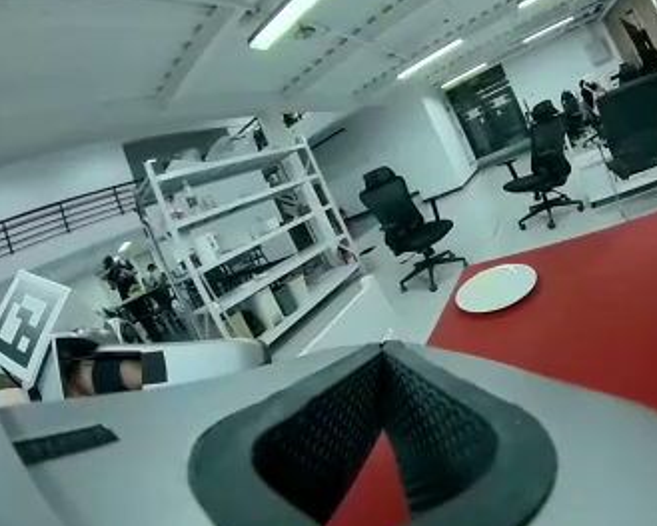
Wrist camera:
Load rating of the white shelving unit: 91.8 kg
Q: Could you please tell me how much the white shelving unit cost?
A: Sorry, the photo can't show its price.
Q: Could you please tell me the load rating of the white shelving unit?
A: The white shelving unit has a load rating of 91.8 kg.
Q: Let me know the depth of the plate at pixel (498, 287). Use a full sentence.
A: The plate at pixel (498, 287) is at a depth of 0.49m.
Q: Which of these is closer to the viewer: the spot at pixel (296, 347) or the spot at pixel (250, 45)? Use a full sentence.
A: The spot at pixel (296, 347) and the spot at pixel (250, 45) differ in depth, and the closer of them is the spot at pixel (250, 45).
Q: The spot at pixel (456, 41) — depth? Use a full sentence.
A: The distance between the lens and the spot at pixel (456, 41) is 3.41m.
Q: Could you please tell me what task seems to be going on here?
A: Possibly handling a plate on a table
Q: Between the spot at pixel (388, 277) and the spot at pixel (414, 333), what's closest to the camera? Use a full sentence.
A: The nearer to the camera, of the spot at pixel (388, 277) and the spot at pixel (414, 333), is the spot at pixel (414, 333).
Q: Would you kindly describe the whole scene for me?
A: This is a tilted view of a bright, white-walled indoor space that looks like an office or workshop, with a gripper's dark jaws in the foreground. A white round plate rests on a red surface to the right, and black office chairs stand on the pale floor beyond it. A white shelving unit holding various items is on the left, with long ceiling lights overhead.
